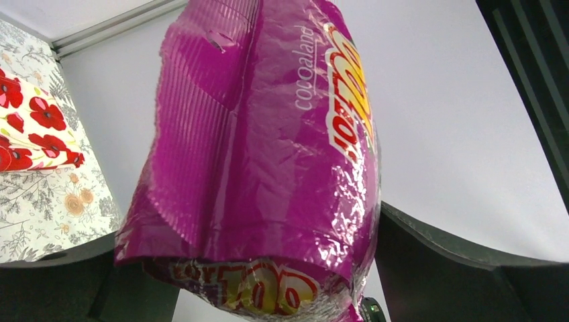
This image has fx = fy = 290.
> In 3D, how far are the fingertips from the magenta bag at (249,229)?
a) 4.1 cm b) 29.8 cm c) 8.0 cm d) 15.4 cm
c
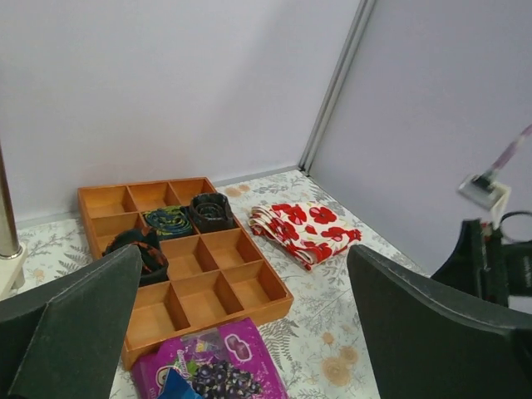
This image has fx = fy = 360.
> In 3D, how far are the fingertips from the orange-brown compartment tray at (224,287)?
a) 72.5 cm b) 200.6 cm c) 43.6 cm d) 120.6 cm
c
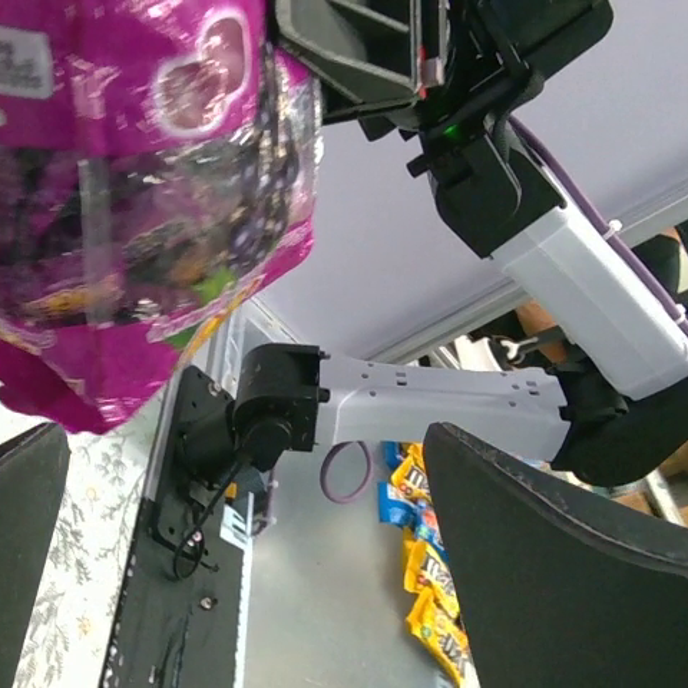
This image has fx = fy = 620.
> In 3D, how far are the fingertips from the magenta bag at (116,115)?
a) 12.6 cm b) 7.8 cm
b
